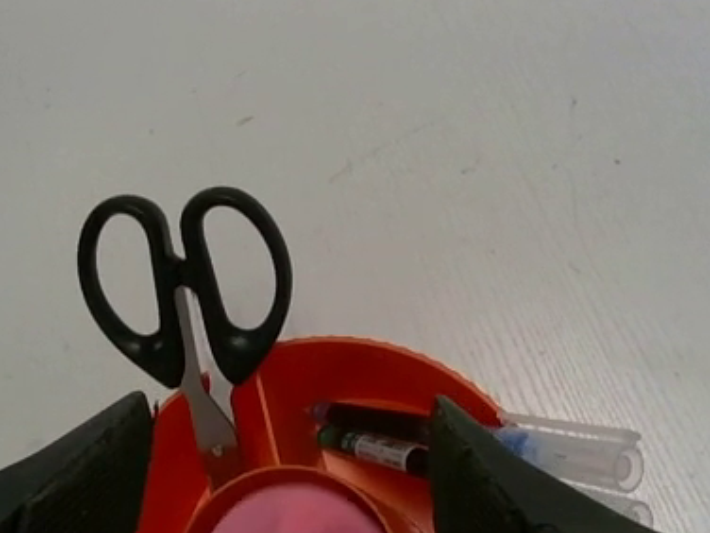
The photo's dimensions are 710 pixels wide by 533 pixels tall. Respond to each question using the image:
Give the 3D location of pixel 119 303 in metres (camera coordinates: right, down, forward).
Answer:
(-0.117, 0.018, 0.363)

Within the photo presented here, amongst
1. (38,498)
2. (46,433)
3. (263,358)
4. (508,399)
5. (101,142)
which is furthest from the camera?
(101,142)

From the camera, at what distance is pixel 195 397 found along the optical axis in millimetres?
222

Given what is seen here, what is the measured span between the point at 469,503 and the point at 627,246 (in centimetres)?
24.2

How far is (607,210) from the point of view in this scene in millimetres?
331

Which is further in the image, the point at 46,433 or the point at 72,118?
the point at 72,118

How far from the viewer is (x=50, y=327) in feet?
1.200

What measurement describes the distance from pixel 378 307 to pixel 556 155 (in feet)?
0.350

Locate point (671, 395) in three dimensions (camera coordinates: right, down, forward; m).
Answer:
(0.125, 0.051, 0.294)

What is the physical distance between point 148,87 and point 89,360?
0.159 meters

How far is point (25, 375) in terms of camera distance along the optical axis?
1.172ft

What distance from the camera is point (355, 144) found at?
0.373 meters

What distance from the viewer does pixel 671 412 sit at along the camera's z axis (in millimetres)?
291

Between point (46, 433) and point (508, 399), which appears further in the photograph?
point (46, 433)

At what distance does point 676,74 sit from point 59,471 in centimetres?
33.5

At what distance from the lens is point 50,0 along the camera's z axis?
0.465 metres

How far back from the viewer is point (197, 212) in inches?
8.51

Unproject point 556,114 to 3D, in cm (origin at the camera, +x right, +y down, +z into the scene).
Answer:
(9.3, -7.0, 35.6)

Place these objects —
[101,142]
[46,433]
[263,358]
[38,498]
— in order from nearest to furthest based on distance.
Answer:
[38,498] → [263,358] → [46,433] → [101,142]

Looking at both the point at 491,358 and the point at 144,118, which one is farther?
the point at 144,118

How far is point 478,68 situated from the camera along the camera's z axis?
376 mm

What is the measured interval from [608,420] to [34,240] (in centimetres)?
29.9

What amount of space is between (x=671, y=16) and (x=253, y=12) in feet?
0.705
